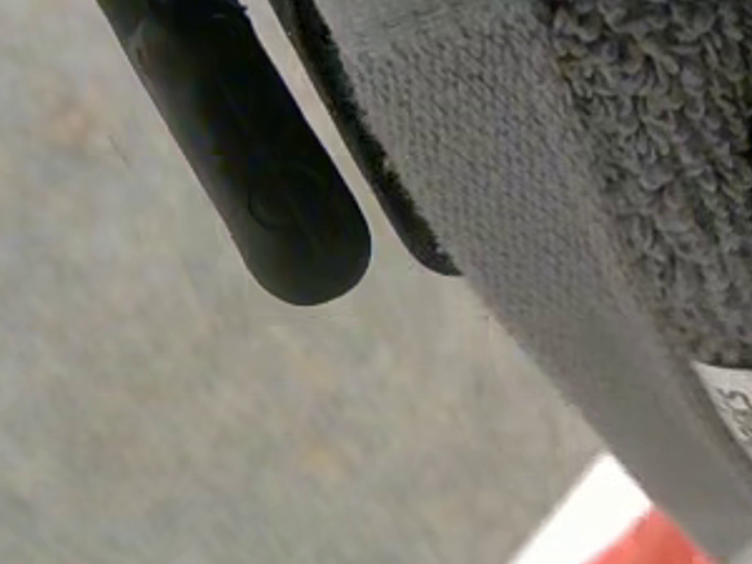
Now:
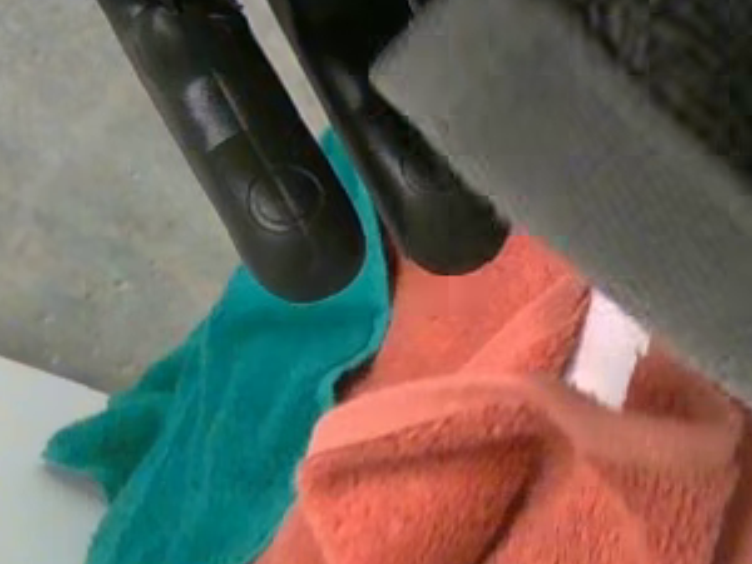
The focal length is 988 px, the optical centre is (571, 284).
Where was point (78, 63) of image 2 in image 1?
[263, 548]
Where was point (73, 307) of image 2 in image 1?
out of view
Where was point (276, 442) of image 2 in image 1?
out of view
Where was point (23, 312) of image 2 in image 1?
out of view
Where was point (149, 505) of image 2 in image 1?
out of view
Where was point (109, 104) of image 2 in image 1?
out of view
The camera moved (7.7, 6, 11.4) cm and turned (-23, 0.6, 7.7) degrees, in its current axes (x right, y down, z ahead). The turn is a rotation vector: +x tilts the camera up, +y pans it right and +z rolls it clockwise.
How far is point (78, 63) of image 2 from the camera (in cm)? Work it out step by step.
Same point in image 1: (263, 548)
Lens distortion: small
With the camera's turn undone = (263, 548) rotated by (23, -0.6, -7.7) degrees = (272, 184)
Disparity in x = 272 - 78 = 194 px
Pixels from centre = 272 - 571 = -299 px
Depth = (focal length * move right - pixels from centre * move ahead) / disparity = (988 * 7.7 - (-299) * 11.4) / 194 = (7607.6 - (-3408.6)) / 194 = 11016.2 / 194 = 56.8 cm
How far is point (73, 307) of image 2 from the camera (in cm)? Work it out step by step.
Same point in image 1: out of view, so can't triangulate
Estimated depth: about 61.3 cm
